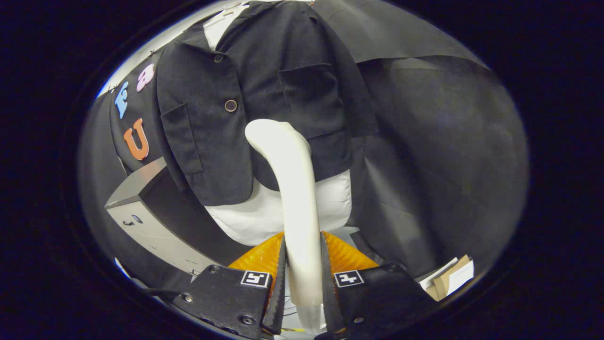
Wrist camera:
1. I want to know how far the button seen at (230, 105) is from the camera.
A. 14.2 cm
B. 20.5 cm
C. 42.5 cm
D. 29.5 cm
B
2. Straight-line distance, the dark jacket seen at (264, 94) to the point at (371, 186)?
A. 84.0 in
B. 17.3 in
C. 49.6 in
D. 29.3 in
D
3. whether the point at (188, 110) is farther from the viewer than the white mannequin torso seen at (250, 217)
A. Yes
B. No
B
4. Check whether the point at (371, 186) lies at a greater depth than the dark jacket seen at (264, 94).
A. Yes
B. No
A
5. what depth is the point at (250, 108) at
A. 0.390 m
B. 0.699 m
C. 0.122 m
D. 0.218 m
D
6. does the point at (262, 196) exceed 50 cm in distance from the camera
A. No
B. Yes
A
